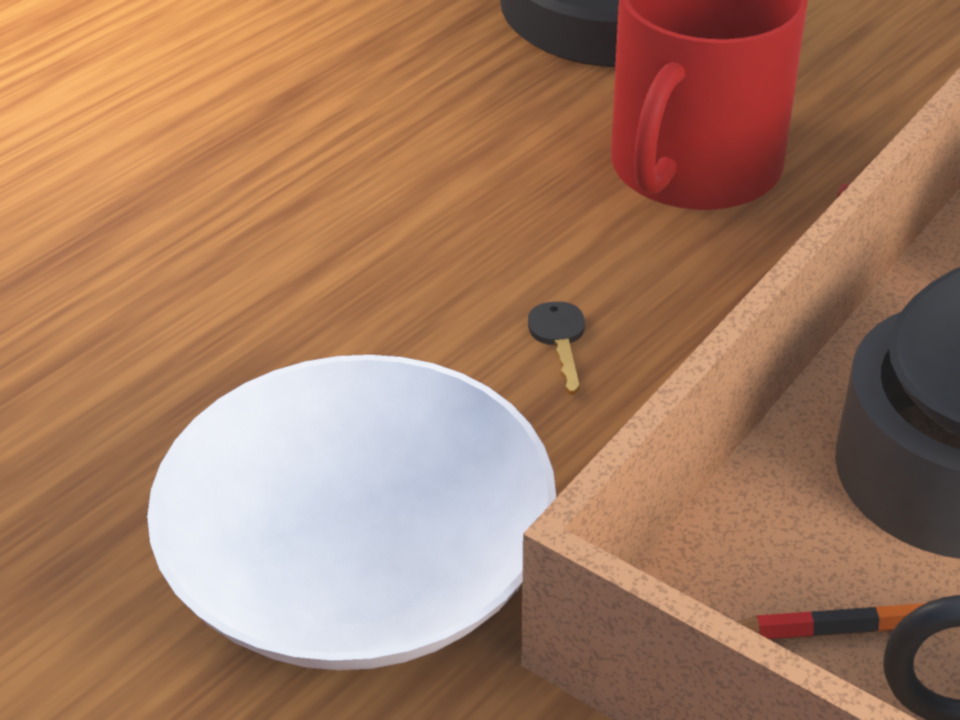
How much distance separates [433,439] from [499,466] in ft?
0.112

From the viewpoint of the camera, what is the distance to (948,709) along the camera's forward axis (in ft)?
1.782

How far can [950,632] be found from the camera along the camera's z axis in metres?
0.600

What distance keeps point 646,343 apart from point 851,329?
3.66 inches

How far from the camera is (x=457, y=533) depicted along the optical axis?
636 mm

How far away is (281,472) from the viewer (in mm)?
651

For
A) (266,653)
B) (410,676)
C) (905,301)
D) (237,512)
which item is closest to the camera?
(266,653)

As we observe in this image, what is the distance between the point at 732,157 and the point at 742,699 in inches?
12.98

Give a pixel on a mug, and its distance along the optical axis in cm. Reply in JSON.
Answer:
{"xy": [704, 98], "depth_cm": 74.9}

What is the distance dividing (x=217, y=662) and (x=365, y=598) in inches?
2.38

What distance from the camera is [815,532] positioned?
0.636 meters

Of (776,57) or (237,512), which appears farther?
(776,57)

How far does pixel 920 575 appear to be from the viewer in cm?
62.0

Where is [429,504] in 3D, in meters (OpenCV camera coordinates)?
(-0.020, 0.058, 0.647)

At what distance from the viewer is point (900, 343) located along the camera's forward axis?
0.621 m

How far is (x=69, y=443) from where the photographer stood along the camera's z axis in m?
0.682

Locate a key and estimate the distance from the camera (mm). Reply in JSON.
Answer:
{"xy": [559, 333], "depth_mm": 723}

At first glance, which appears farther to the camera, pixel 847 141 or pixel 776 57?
pixel 847 141

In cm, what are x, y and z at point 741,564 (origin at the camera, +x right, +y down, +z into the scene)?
(10.2, 8.0, 62.5)
